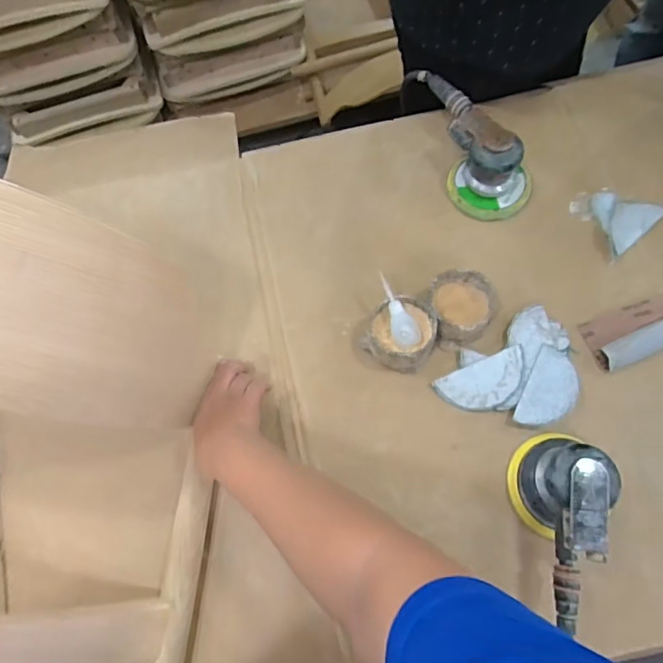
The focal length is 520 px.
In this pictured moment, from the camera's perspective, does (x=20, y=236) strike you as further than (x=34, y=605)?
No

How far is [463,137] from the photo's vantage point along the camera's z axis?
28.08 inches

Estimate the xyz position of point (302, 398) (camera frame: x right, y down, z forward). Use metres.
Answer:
(-0.037, 0.085, 0.667)

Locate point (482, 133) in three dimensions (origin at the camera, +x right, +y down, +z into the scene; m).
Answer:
(0.197, -0.258, 0.684)

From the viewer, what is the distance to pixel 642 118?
2.557ft

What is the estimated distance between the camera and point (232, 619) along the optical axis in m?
0.577

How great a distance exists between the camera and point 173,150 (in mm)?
854

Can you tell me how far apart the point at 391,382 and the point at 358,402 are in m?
0.048

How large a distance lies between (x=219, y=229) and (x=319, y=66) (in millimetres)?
1010

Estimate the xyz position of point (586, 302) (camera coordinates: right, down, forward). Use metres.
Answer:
(0.335, -0.039, 0.688)

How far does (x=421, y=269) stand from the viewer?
70.9 cm

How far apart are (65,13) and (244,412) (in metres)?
1.134

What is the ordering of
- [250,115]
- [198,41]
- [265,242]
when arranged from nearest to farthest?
[265,242] → [198,41] → [250,115]

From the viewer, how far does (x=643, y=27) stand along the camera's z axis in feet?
4.213

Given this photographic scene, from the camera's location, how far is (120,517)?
0.623 meters

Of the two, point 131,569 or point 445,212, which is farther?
point 445,212

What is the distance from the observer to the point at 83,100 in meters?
1.421

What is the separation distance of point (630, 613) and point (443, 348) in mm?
351

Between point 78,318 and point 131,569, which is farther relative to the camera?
point 131,569

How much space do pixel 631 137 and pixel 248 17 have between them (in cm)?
105.7

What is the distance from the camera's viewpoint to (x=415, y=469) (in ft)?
2.057

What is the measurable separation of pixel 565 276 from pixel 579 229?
0.074m

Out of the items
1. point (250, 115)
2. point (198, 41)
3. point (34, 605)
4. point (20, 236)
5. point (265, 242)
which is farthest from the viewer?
point (250, 115)
